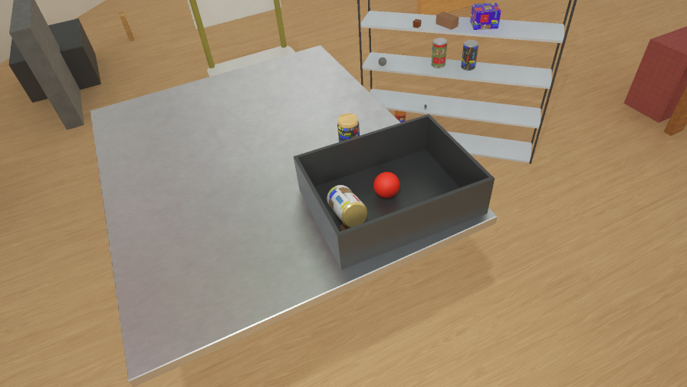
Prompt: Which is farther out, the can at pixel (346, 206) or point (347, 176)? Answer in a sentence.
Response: Measured from the camera, the farther of the can at pixel (346, 206) and point (347, 176) is point (347, 176).

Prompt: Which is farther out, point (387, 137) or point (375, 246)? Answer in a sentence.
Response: Measured from the camera, the farther of point (387, 137) and point (375, 246) is point (387, 137).

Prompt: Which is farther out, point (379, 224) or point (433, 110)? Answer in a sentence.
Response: Measured from the camera, the farther of point (379, 224) and point (433, 110) is point (433, 110).

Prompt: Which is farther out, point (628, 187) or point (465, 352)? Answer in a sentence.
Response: Measured from the camera, the farther of point (628, 187) and point (465, 352) is point (628, 187).

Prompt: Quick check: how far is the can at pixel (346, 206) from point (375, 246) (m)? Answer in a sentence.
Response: Between the can at pixel (346, 206) and point (375, 246), the distance is 0.11 m.

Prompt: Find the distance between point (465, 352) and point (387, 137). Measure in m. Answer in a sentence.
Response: The segment joining point (465, 352) and point (387, 137) has a length of 0.84 m.

